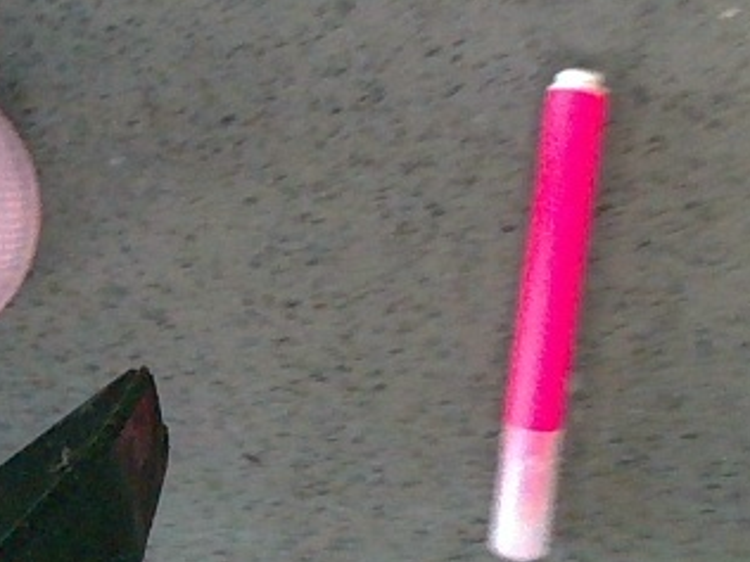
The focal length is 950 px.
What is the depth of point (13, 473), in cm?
8.0
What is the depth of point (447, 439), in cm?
26.4
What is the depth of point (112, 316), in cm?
27.5
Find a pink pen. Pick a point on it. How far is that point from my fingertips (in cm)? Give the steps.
Where the fingertips would meet: at (535, 401), depth ≈ 10.0 cm
Pink pen: at (573, 117), depth ≈ 25.3 cm
Ahead = object depth − fingertip depth = 25.3 − 10.0 = 15.3 cm
Right of the fingertips ≈ 2.2 cm
Down from the fingertips ≈ -4.2 cm
Distance = √(ahead² + right² + down²) = √(15.3² + 2.2² + (-4.2)²) = 16.0 cm
